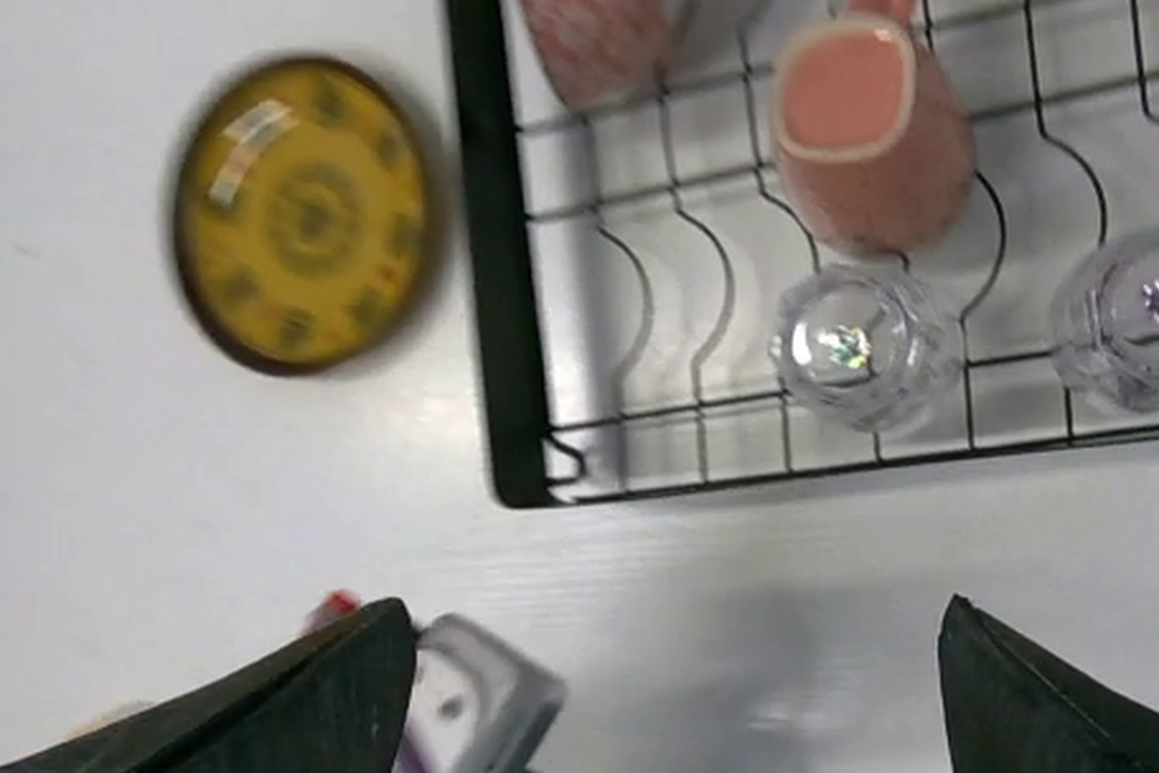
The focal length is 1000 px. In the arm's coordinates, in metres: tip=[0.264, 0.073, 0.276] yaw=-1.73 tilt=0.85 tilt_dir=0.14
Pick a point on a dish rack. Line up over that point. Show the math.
Dish rack: pixel (1111, 39)
Spot straight below the gripper: (910, 505)
Offset right in the picture: about 0.072 m
Offset up in the picture: about 0.172 m
Picture right, in the arm's axes = (cos(yaw), sin(yaw)) = (cos(-1.73), sin(-1.73)) = (-0.159, -0.987)
Picture up, in the arm's axes = (-sin(yaw), cos(yaw)) = (0.987, -0.159)
Move = offset right * picture right + offset up * picture up = 0.072 * (-0.159, -0.987) + 0.172 * (0.987, -0.159) = (0.158, -0.098) m
Goal = tip + move = (0.264, 0.073) + (0.158, -0.098) = (0.422, -0.025) m
Length of the move = sqrt(0.158^2 + (-0.098)^2) = 0.186 m
Already lined up (within 0.02 m)? 0.186 >= 0.02, so no
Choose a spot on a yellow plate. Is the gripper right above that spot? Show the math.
Yellow plate: pixel (298, 202)
Spot straight below the gripper: (910, 505)
Offset right in the picture: about -0.295 m
Offset up in the picture: about 0.141 m
Picture right, in the arm's axes = (cos(yaw), sin(yaw)) = (cos(-1.73), sin(-1.73)) = (-0.159, -0.987)
Picture up, in the arm's axes = (-sin(yaw), cos(yaw)) = (0.987, -0.159)
Move = offset right * picture right + offset up * picture up = -0.295 * (-0.159, -0.987) + 0.141 * (0.987, -0.159) = (0.186, 0.269) m
Goal = tip + move = (0.264, 0.073) + (0.186, 0.269) = (0.450, 0.342) m
Length of the move = sqrt(0.186^2 + 0.269^2) = 0.327 m
Lined up (within 0.02 m)? 0.327 >= 0.02, so no
